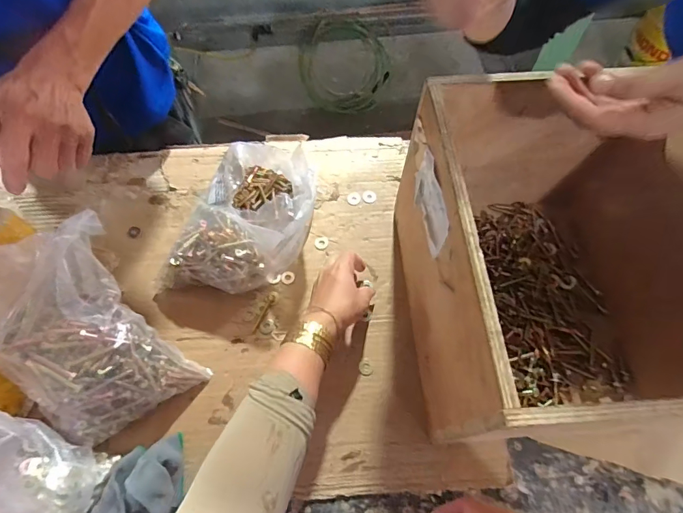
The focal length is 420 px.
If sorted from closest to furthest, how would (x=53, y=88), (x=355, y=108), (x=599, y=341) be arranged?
1. (x=53, y=88)
2. (x=599, y=341)
3. (x=355, y=108)

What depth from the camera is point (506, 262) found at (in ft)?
1.86

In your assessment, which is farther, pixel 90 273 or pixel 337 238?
pixel 337 238

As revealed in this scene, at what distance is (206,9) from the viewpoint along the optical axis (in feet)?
4.11

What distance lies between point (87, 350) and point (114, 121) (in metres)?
0.34

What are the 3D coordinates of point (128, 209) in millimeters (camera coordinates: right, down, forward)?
(-323, -71, 630)

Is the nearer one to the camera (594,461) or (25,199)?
(594,461)

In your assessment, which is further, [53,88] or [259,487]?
[53,88]

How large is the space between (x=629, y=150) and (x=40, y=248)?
671 mm

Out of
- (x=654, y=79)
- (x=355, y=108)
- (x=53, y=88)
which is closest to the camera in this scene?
(x=654, y=79)

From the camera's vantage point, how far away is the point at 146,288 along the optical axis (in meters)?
0.58

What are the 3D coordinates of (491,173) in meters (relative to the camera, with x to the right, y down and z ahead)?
(0.199, -0.110, 0.565)

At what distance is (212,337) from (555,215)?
0.52m

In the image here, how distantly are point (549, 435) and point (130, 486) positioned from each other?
466 mm

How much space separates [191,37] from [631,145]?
192.9cm

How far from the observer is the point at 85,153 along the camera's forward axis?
46.7 cm

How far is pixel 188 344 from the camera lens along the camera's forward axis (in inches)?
21.19

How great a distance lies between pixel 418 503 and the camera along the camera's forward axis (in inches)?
18.23

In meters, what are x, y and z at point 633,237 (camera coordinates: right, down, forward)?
(0.336, -0.021, 0.490)

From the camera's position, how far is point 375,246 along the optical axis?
0.61 meters

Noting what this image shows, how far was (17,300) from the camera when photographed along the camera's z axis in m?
0.42

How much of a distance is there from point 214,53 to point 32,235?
1.68 meters

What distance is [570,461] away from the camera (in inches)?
19.19
